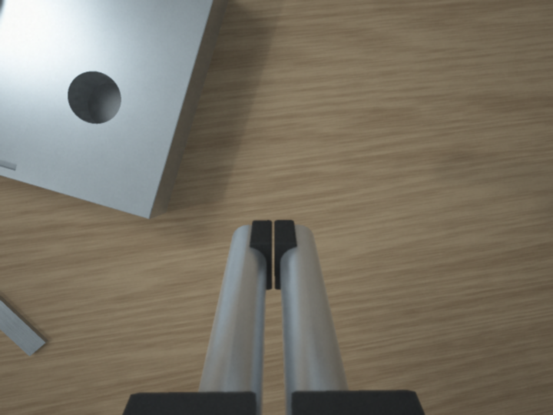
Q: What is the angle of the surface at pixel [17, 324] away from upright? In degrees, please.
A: 90 degrees
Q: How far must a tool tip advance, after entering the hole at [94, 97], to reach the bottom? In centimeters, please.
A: 2.4 centimeters
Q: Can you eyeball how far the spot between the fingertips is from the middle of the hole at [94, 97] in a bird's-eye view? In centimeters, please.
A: 13.1 centimeters
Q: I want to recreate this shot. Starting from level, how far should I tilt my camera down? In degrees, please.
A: 83 degrees
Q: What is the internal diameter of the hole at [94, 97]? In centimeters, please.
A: 3.2 centimeters
